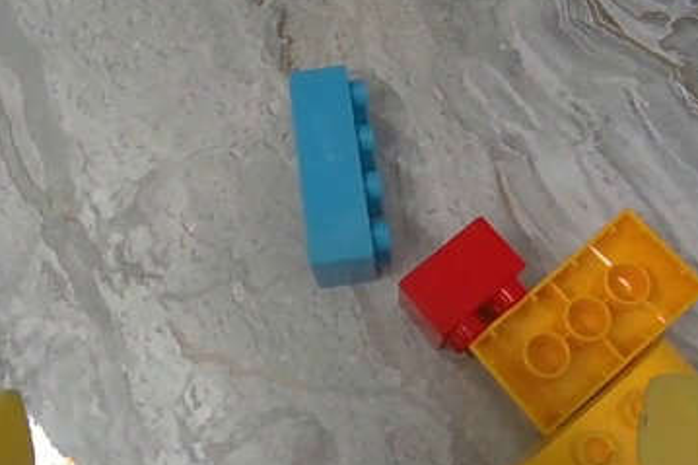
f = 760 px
Treating the image as a 2D array with row 0 at the bottom, is the red brick at pixel [459, 283] in a lower-numbered row than the blue bar brick at pixel [341, 172]?
A. yes
B. no
Answer:
A.
If a strip of tape covers one side edge of the picture far enough to hide the blue bar brick at pixel [341, 172] but not the red brick at pixel [459, 283], which edge is it on: left or right?
A. left
B. right
Answer:
A.
Swinging the camera right or left: which one points it more away from the red brick at pixel [459, 283]?
A. left
B. right
Answer:
A.
Suppose the picture is drawn on a screen starting at its bottom row. Which shows up first, the blue bar brick at pixel [341, 172] or the red brick at pixel [459, 283]?
A. the blue bar brick
B. the red brick
Answer:
B.
